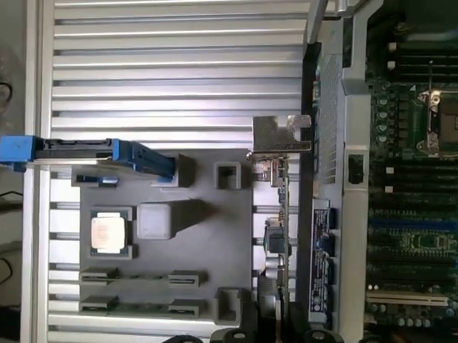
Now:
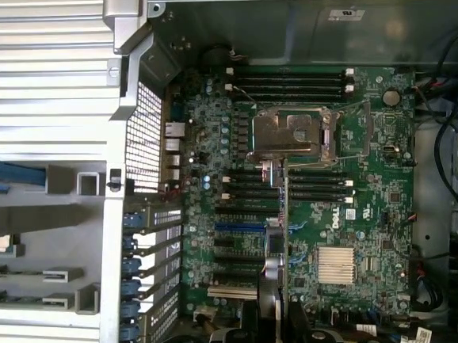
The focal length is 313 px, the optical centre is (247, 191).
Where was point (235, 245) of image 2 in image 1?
[392, 244]
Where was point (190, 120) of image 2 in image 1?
hidden
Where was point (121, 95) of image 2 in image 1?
[344, 65]
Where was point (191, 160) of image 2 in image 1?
hidden
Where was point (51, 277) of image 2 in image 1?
[179, 282]
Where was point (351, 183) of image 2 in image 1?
out of view
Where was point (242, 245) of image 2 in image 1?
[399, 244]
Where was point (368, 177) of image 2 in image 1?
out of view
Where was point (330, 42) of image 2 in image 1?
out of view
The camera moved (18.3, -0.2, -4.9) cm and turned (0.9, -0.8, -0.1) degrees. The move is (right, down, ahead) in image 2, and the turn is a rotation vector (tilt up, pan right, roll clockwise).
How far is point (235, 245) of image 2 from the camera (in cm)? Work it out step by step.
Match in image 1: (392, 244)
Lens distortion: small
Corrected for the turn = (392, 244) rotated by (-0.9, 0.8, 0.1) degrees = (398, 250)
Shift in x = 398 - 235 = 163 px
Pixels from centre = 398 - 247 = 151 px
Depth = (focal length * move right - pixels from centre * move ahead) / shift = (313 * 18.3 - 151 * (-4.9)) / 163 = (5727.9 - (-739.9)) / 163 = 6467.8 / 163 = 39.7 cm
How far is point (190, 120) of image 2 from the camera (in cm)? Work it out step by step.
Match in image 1: hidden, so can't triangulate
Depth ~ 39.4 cm
